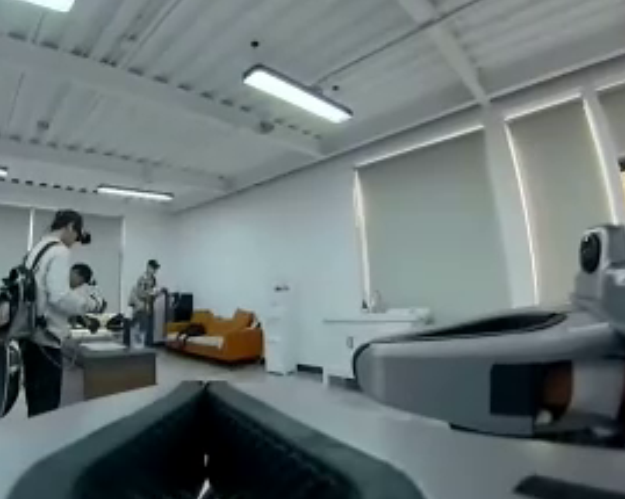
The segment joining the surface at (91,15) and the surface at (398,298) has a length of 3.8 m.
Looking through the camera, the surface at (203,75) is about 2.6 m away.
The estimated distance from the surface at (203,75) to the surface at (470,131) is 2.7 m.
The estimated depth of the surface at (398,298) from the camera is 4.0 m.
The z-distance from the camera to the surface at (463,59) is 2.6 m.
Along the camera's viewing axis, the surface at (91,15) is 1.6 m out.
